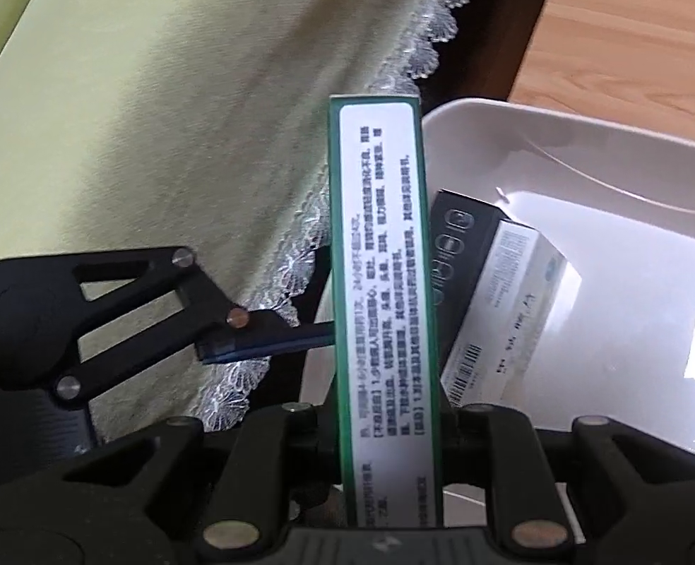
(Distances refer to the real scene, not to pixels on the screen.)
Quick check: how far is the point at (220, 121) from the point at (117, 174)? Tell me briefly. Answer: Looks like 3.8 inches.
Quick check: how far is the point at (4, 28) from the point at (48, 35)? Tell me briefly. Answer: Looks like 14.5 inches.
Quick check: how far is the point at (322, 42) from the point at (46, 183)? Tell me briefly. Answer: Looks like 10.8 inches.
Depth estimate for the point at (155, 455), please. Tell me briefly. Answer: Approximately 3.0 inches.
If I'm looking through this camera, how far away is the point at (48, 35)? Tell me briefly. Answer: It's 18.9 inches away.
At what distance from the camera does the point at (46, 183) appear? Tell me briefly. Answer: Estimated at 14.3 inches.
